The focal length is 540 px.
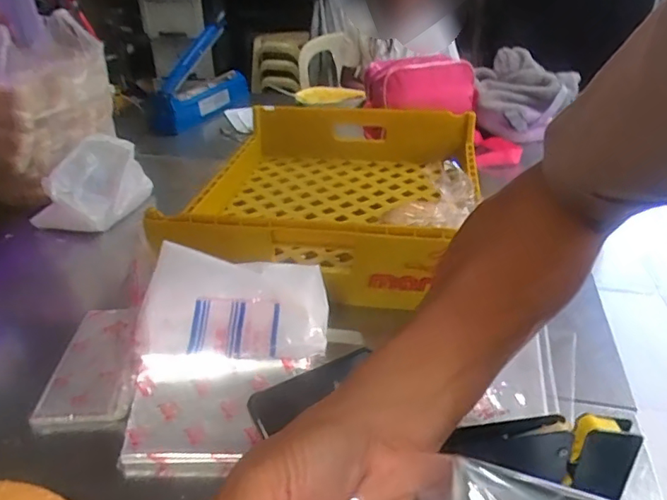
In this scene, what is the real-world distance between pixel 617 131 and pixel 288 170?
87.4cm

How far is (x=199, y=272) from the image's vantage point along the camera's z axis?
2.073ft

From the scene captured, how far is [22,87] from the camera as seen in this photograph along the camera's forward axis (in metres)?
0.935

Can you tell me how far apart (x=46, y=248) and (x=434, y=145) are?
0.785 m

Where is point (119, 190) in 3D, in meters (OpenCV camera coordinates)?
(-0.416, -0.116, 1.043)

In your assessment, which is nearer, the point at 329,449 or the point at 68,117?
the point at 329,449

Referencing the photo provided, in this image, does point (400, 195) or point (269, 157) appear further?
point (269, 157)

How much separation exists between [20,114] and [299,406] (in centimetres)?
76.9

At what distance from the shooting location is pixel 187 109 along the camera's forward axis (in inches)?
60.14

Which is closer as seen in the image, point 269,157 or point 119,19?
point 269,157

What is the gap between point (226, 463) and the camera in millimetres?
533

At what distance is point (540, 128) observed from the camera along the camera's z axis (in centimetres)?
126.8

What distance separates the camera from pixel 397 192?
1059 mm

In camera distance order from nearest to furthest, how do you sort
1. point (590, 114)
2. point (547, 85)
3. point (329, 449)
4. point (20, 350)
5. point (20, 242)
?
point (329, 449)
point (590, 114)
point (20, 242)
point (20, 350)
point (547, 85)

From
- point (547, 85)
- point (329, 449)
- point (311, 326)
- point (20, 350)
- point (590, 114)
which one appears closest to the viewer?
point (329, 449)

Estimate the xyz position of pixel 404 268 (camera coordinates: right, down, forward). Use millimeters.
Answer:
(94, 24, 709)

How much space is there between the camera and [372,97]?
4.032 feet

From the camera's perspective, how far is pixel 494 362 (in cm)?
31.2

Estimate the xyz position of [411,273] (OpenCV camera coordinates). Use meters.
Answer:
(0.104, 0.032, 0.714)

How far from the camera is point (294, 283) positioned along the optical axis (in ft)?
2.081

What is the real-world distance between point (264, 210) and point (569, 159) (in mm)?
732

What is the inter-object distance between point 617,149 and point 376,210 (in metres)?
0.703

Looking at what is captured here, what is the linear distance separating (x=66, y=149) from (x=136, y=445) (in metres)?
0.733
